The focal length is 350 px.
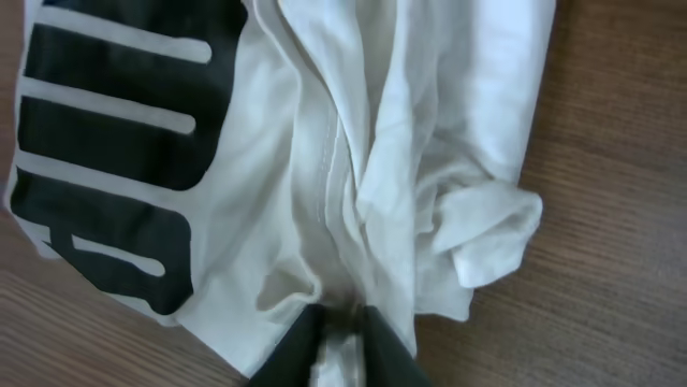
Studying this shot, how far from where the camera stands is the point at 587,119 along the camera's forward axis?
142 mm

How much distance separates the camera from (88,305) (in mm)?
227

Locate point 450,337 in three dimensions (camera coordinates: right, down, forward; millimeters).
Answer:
(54, 71, 171)

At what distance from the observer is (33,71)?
143 mm

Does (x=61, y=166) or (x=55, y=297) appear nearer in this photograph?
(x=61, y=166)

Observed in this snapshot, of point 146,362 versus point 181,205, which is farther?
point 146,362

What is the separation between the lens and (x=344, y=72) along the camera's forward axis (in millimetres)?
129

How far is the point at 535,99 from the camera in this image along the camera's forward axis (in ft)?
0.448

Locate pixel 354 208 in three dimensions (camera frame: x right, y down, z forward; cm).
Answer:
(0.5, 0.6, 13.0)

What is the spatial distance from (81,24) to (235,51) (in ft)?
0.211

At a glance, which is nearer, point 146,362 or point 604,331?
point 604,331

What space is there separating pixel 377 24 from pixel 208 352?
20.1 centimetres

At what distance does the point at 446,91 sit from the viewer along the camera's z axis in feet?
0.453

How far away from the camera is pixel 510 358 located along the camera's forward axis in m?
0.165

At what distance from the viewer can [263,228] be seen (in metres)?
0.151

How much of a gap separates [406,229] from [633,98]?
0.107m

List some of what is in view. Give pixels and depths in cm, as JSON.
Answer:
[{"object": "white fabric", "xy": [389, 282], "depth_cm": 12.2}]

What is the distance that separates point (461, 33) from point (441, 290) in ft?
0.339
